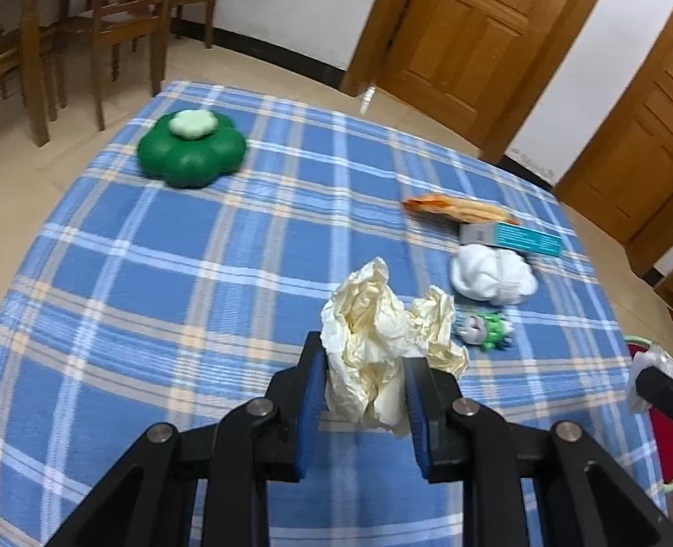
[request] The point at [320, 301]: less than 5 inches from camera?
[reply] No
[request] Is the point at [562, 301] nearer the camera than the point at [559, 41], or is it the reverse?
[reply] The point at [562, 301]
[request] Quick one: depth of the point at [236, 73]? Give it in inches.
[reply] Approximately 63.0 inches
